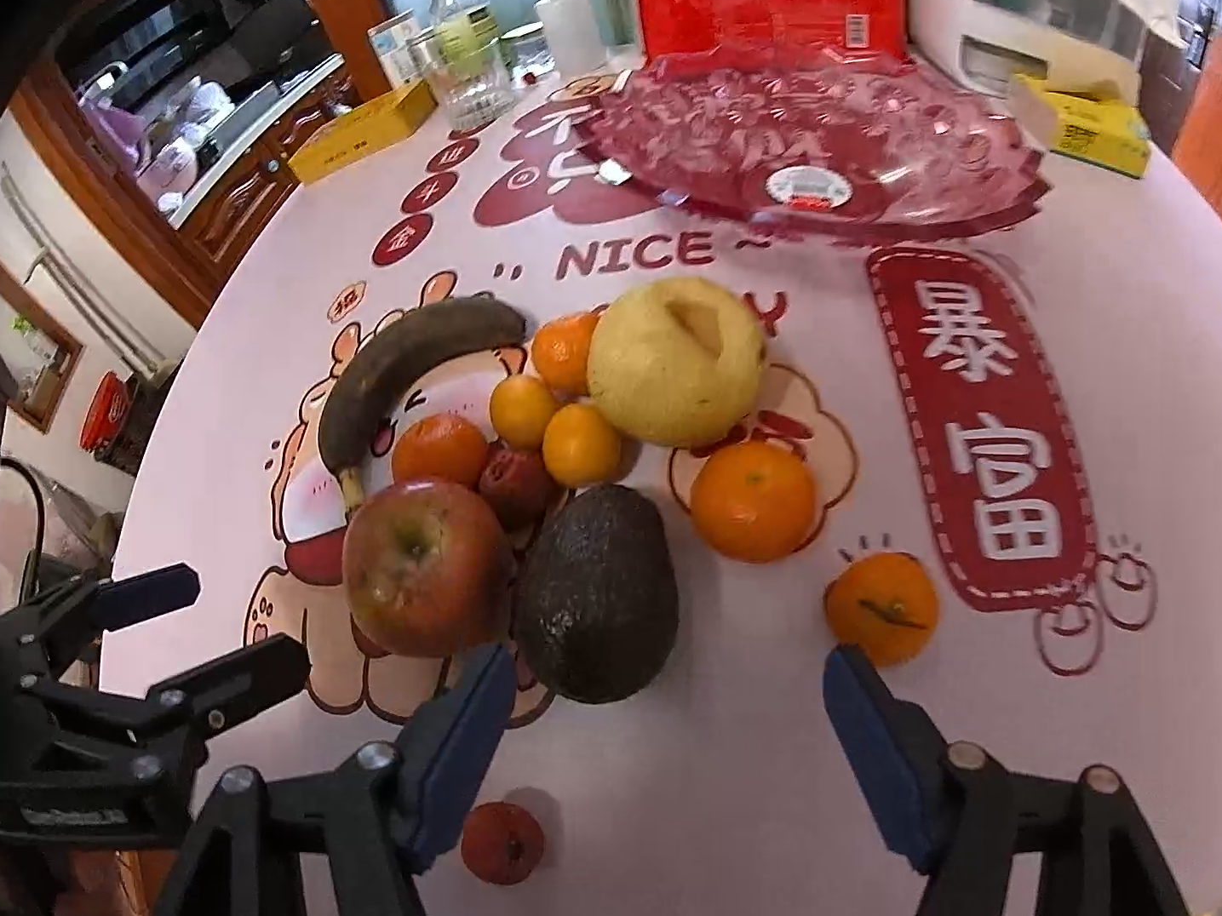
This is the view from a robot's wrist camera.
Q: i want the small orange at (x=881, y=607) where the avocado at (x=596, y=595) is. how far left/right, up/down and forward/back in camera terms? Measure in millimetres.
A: Left: 90 mm, then up: 5 mm, then back: 1 mm
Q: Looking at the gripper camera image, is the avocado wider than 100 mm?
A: No
